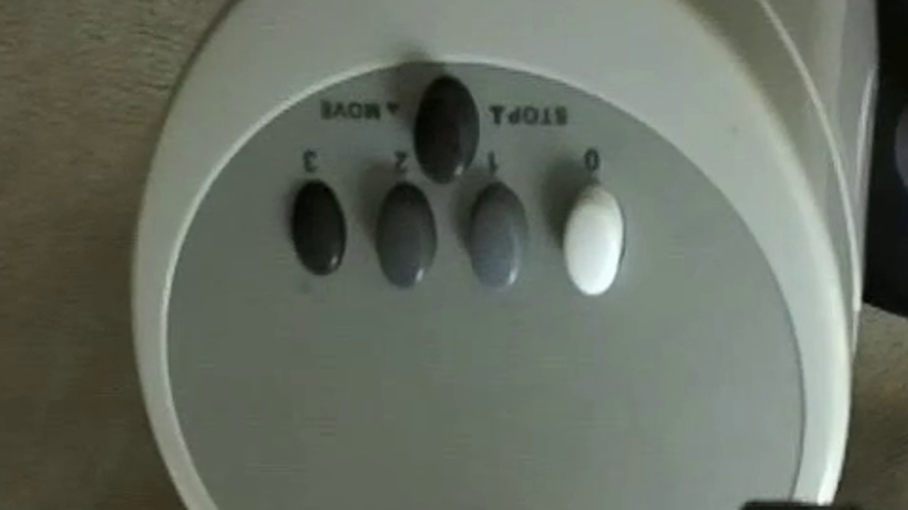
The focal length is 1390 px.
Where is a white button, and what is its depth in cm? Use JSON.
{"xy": [594, 237], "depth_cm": 24.4}
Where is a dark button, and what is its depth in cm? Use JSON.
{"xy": [319, 226], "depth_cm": 25.9}
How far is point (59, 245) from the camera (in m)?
1.20
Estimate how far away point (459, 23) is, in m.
0.24
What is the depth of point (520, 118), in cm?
24.4
